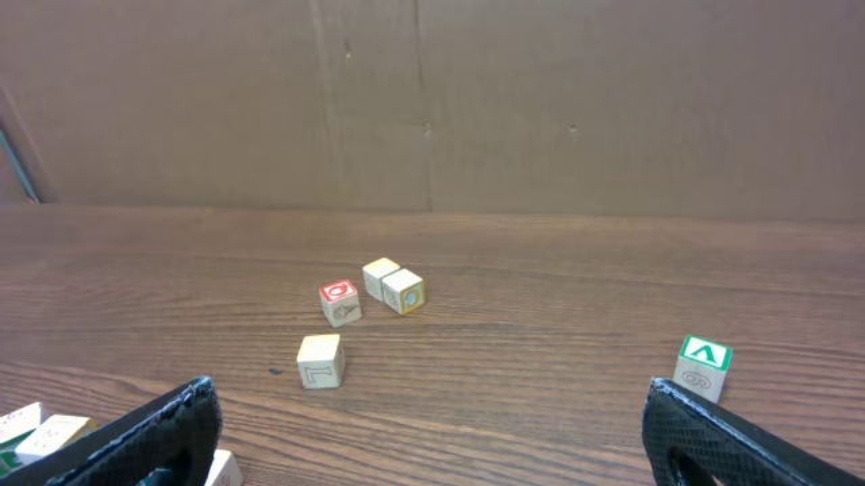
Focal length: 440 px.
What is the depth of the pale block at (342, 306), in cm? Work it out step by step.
Actual size: about 4.1 cm
Edges: (334, 282), (347, 322)
Size in the image = sqrt((347 - 334)^2 + (322 - 282)^2) = 42 px
Depth = focal length * actual size / size in the image = 440 * 4.1 / 42 = 43.0 cm
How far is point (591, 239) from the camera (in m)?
0.540
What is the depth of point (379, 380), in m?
0.357
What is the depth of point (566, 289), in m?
0.449
